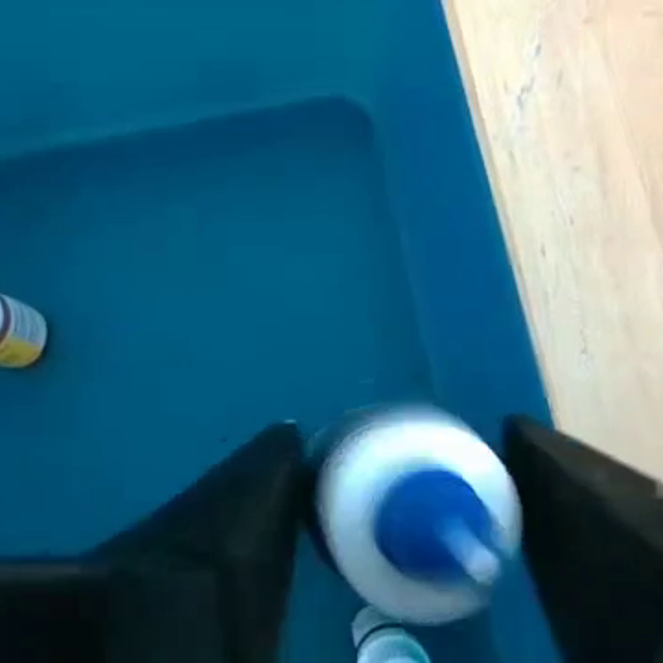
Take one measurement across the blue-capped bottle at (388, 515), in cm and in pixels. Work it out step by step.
Real size ≈ 2.8 cm
Edges: (317, 517), (518, 512)
Size in the image = √((518 - 317)² + (517 - 512)²) = 201 px
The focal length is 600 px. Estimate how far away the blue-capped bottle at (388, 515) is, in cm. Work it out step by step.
Distance from the camera = focal length × real size / size in the image = 600 × 2.8 / 201 = 8.4 cm
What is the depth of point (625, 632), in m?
0.068
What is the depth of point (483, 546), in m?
0.074
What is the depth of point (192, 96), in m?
0.192
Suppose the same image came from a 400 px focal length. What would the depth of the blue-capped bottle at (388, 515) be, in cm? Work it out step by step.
Distance from the camera = focal length × real size / size in the image = 400 × 2.8 / 201 = 5.6 cm
